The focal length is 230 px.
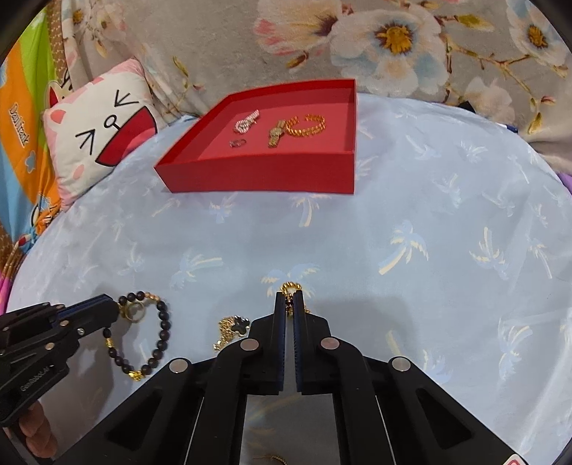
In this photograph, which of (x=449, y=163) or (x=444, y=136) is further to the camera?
(x=444, y=136)

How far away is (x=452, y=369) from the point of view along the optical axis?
9.1 centimetres

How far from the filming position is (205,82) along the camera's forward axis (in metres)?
0.44

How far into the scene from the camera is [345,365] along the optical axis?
0.212 ft

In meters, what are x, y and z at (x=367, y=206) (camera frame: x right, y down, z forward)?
(0.074, -0.024, 0.197)

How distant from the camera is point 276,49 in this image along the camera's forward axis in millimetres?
347

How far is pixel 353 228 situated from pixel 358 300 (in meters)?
0.07

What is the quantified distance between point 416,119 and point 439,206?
7.27 inches

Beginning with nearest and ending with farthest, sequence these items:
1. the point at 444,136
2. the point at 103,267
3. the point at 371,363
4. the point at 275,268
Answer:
the point at 371,363, the point at 275,268, the point at 103,267, the point at 444,136

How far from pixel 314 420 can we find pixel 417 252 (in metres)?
0.14

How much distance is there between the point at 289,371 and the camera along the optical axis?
11.3 centimetres

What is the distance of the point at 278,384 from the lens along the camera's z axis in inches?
2.46

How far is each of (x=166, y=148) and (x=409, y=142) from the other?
1.466 feet

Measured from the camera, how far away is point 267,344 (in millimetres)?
80

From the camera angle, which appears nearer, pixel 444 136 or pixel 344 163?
pixel 344 163

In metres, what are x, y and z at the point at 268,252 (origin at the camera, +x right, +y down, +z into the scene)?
(-0.014, 0.016, 0.181)

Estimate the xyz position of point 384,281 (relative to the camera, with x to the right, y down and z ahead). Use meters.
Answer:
(0.068, 0.033, 0.145)

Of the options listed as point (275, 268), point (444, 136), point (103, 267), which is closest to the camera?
point (275, 268)

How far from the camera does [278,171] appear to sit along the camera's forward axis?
0.697 ft

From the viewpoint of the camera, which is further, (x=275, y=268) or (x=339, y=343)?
(x=275, y=268)

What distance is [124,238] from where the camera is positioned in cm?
23.3

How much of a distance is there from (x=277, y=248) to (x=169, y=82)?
0.59 metres

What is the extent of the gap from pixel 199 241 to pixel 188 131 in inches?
7.83
